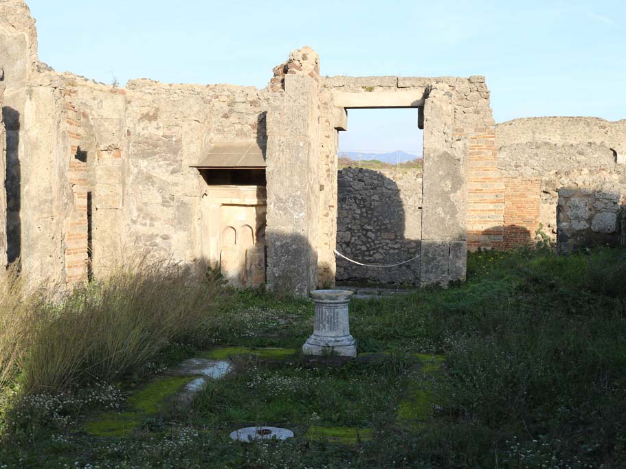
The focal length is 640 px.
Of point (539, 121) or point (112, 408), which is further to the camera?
point (539, 121)

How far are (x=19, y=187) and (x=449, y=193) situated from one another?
22.7 feet

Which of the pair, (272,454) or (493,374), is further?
(493,374)

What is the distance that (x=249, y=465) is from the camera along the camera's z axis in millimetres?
3878

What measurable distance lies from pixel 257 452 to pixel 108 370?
6.83ft

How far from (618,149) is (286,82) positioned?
2230 centimetres

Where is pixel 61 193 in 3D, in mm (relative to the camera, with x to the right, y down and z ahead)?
(-3450, -556, 8848)

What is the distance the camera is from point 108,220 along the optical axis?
439 inches

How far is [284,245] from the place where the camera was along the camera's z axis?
10.7 meters

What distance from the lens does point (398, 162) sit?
2288 cm

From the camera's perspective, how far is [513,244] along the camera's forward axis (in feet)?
53.2

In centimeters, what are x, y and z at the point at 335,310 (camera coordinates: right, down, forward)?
(25, 82, 700)

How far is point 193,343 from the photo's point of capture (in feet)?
23.7

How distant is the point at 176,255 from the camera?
11.1 m

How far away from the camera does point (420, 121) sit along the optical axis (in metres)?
12.0

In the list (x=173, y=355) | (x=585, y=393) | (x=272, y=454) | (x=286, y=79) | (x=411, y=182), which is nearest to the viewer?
(x=272, y=454)

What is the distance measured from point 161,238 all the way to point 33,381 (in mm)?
6345

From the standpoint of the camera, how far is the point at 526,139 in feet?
91.1

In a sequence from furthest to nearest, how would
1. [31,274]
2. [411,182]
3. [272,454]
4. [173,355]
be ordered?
[411,182], [31,274], [173,355], [272,454]

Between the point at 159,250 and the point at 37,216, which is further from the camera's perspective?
the point at 159,250

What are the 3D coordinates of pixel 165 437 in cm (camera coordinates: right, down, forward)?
(-99, 137, 434)

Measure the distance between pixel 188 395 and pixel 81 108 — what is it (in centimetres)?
715

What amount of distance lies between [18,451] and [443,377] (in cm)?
344
